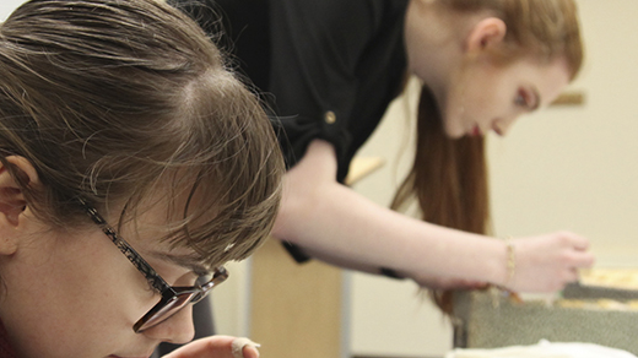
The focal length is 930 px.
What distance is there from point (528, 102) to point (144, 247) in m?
1.04

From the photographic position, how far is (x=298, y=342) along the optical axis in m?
3.78

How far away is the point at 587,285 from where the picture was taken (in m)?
1.62

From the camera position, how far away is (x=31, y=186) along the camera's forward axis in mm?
634

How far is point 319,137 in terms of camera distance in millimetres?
1236

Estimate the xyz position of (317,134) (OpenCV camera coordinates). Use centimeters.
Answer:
(0, -6, 123)

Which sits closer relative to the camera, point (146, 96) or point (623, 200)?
point (146, 96)

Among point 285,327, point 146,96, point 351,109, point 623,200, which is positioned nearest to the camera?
point 146,96

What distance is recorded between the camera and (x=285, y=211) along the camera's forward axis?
125 centimetres

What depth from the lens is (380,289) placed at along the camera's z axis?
5648 mm

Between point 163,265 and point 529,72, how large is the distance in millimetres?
981

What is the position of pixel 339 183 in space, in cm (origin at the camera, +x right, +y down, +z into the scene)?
(3, 1, 133)

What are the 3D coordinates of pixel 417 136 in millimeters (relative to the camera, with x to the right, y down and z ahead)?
(169, -73, 1657)

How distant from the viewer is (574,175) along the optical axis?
546 centimetres

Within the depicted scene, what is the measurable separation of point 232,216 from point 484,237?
0.79 metres

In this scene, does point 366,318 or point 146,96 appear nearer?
point 146,96

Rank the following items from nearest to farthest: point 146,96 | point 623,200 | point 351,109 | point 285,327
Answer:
point 146,96 → point 351,109 → point 285,327 → point 623,200

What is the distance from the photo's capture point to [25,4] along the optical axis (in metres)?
0.69

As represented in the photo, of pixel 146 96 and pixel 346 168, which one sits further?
pixel 346 168

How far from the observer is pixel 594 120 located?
17.9ft

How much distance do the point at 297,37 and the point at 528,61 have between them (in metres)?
0.43

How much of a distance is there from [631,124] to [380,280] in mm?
1642

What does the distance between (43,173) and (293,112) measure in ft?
2.06
